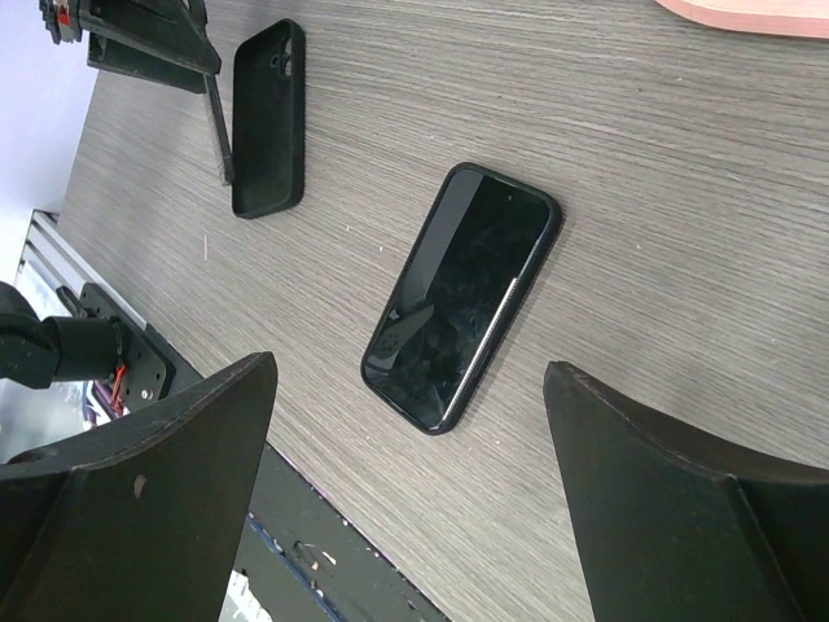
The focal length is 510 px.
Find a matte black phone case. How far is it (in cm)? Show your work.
Position in the image: (268, 64)
Opposite edges: (268, 29), (268, 213)
Apparent size = 213 − 29 = 184 px
Actual size ≈ 15.3 cm
Depth = focal length × actual size / apparent size = 510 × 15.3 / 184 = 42.4 cm
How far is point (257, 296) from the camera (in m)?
0.41
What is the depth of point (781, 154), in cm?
21.5
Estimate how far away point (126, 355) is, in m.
0.50
